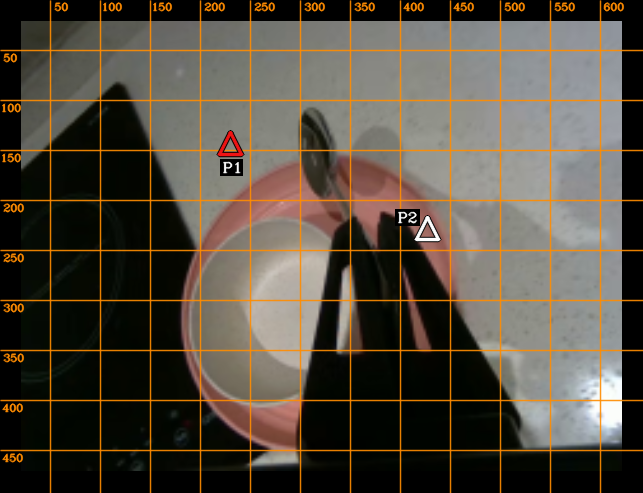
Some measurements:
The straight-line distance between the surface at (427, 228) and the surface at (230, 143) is 21 centimeters.
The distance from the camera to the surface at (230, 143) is 38 centimeters.
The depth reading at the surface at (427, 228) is 26 centimeters.
